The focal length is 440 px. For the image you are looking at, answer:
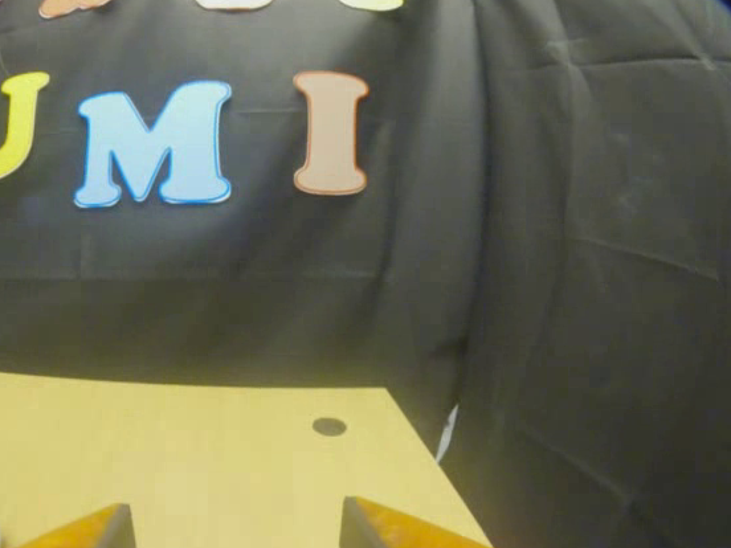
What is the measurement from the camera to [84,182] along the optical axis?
0.69 m

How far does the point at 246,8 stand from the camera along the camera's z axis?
2.436ft

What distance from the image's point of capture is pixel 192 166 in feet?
2.44

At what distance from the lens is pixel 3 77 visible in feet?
1.99

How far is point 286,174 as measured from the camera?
794 millimetres

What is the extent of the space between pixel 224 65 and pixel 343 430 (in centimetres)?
79.8

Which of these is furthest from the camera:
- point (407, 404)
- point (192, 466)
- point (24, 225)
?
point (407, 404)

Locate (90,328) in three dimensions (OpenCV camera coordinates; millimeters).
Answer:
(-541, 117, 711)

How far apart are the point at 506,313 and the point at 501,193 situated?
0.26 m

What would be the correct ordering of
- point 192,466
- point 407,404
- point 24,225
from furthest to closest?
point 407,404
point 24,225
point 192,466

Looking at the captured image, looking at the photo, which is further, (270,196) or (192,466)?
(270,196)

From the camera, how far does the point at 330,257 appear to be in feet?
2.73

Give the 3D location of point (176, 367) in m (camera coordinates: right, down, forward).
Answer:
(-0.371, 0.210, 0.765)

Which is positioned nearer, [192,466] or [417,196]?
[192,466]

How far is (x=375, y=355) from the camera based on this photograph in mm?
873

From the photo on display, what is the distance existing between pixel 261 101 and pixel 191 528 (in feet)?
2.67

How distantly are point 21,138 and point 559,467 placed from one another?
1.24 metres

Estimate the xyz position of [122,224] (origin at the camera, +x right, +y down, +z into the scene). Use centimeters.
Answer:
(-45.6, -12.1, 71.6)

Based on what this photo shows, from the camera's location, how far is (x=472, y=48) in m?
0.83

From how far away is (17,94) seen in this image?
2.048 feet

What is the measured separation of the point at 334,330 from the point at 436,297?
0.730 feet

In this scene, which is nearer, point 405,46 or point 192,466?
point 192,466

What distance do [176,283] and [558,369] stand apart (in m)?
0.71
